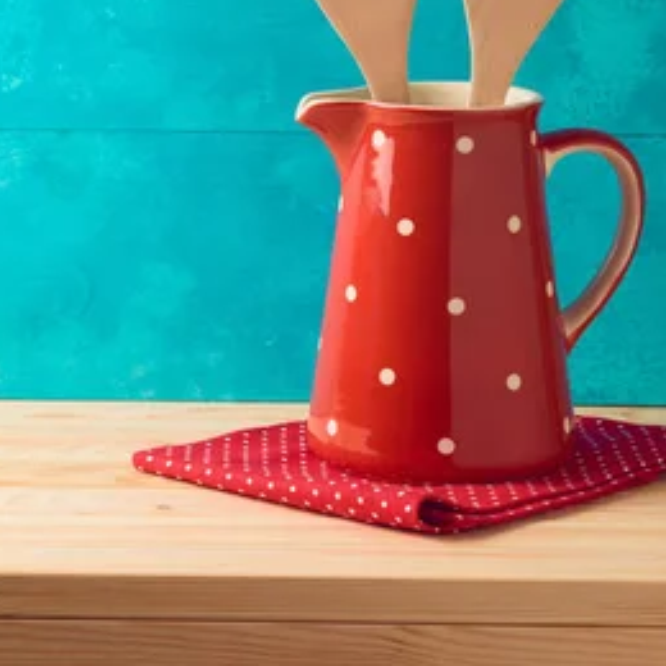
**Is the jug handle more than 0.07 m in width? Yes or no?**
No

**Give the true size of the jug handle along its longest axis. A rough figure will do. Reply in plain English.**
I make the jug handle about 0.1 m.

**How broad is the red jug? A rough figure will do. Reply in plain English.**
The red jug: about 0.2 m.

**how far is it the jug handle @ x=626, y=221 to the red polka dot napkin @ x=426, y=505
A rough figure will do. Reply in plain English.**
approx 0.2 m

